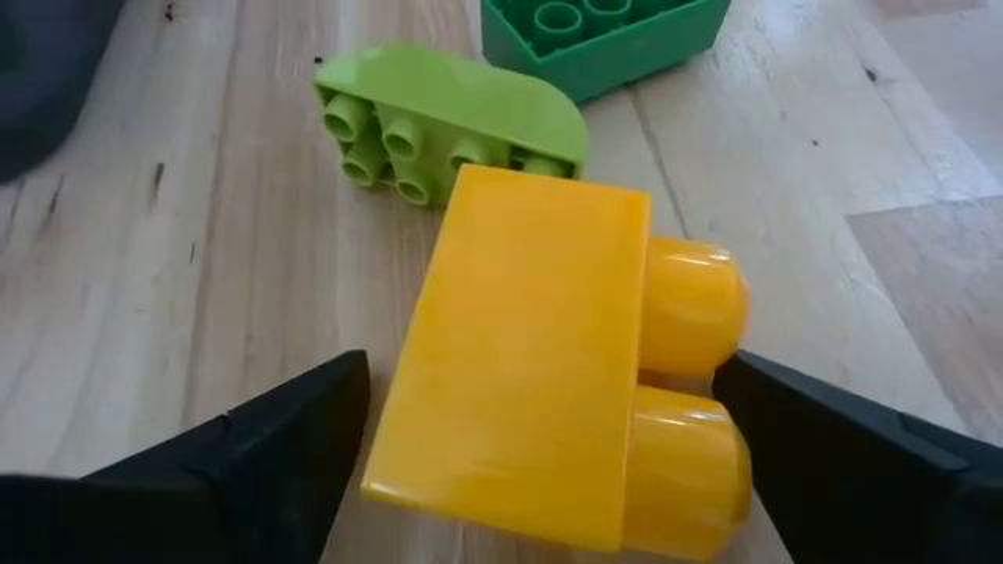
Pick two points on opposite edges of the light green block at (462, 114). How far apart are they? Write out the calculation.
True size ~ 5.4 cm
Opposite edges: (338, 143), (561, 92)
Size in the image = sqrt((561 - 338)**2 + (143 - 92)**2) = 229 px
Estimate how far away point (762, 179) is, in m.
0.14
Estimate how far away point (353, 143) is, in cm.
12.1
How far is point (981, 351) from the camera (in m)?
0.11
